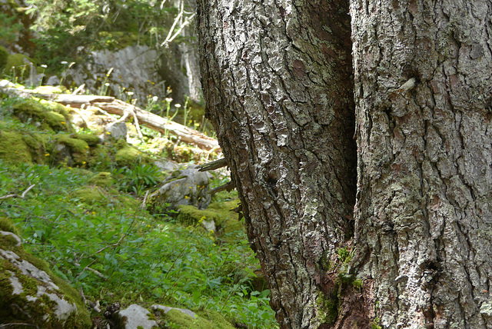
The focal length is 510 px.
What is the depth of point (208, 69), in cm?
199.2
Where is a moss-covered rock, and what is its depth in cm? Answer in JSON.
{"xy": [44, 114], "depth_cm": 461.1}
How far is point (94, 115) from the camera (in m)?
5.32
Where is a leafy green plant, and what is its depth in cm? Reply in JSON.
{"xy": [137, 177], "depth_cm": 428.8}
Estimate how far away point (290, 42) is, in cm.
192.7
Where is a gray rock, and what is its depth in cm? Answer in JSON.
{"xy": [182, 191], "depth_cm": 408.0}
